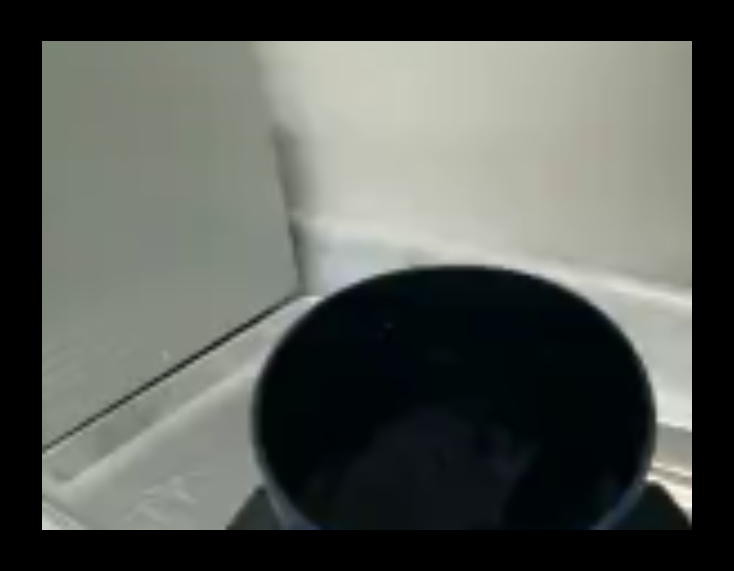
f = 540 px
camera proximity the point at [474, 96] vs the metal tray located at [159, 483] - the metal tray located at [159, 483]
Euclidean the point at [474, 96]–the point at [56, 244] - 34cm
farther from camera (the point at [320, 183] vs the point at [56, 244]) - the point at [320, 183]
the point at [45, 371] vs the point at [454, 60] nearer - the point at [45, 371]
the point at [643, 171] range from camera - 42cm
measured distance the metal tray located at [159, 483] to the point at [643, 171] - 44cm
